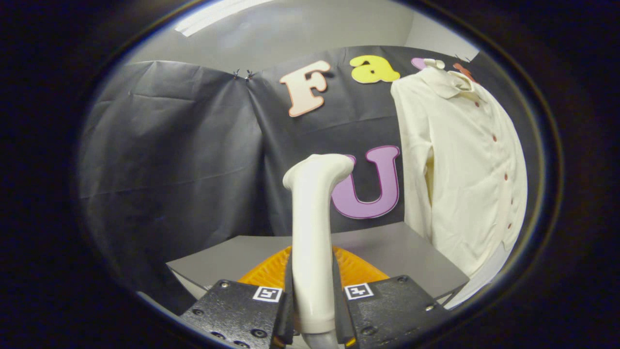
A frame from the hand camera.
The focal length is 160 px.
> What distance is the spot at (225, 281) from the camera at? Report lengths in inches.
~2.5 inches
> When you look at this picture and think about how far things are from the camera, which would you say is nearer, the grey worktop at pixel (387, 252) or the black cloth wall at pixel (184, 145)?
The grey worktop
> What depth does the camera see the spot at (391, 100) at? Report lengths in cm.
~51.7 centimeters
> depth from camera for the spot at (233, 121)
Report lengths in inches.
~22.7 inches
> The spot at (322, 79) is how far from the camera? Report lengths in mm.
~583 millimeters
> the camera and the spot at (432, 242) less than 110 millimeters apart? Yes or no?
No
